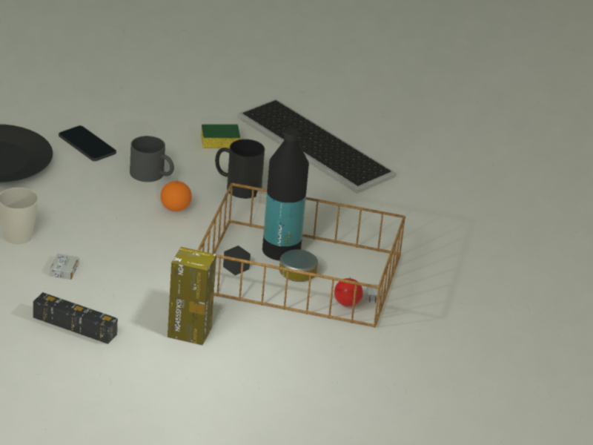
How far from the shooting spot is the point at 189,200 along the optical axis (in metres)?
4.788

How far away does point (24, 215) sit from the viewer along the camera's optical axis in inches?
180.94

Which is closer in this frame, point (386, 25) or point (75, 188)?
point (75, 188)

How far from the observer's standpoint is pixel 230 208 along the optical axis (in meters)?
4.762

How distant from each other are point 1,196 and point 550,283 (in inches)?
48.95

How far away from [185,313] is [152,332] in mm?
103

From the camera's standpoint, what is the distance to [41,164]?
193.18 inches

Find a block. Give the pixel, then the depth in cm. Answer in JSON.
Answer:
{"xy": [236, 265], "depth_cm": 459.5}

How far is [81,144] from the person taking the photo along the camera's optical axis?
5.011 metres

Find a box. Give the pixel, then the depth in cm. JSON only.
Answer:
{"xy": [64, 266], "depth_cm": 455.2}

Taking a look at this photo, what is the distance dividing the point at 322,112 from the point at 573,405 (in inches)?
49.29

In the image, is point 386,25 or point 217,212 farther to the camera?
point 386,25

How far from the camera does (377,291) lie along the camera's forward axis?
443.4 cm

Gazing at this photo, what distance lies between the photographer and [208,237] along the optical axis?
457.9 cm

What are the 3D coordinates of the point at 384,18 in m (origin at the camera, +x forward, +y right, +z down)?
(5.701, 0.241, -0.557)

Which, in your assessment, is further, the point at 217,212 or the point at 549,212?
the point at 549,212

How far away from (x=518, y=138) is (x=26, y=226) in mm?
1316

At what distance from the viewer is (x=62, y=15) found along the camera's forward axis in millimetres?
5572

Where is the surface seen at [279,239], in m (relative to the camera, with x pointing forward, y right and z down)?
(4.641, -0.039, 0.039)
